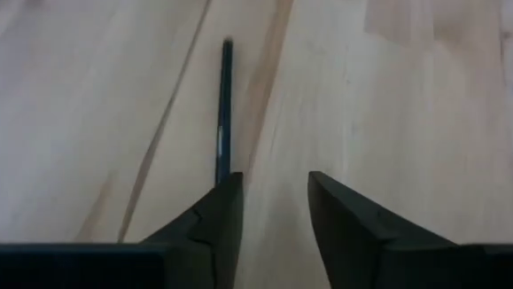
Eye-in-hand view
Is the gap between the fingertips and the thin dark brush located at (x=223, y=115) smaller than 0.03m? No.
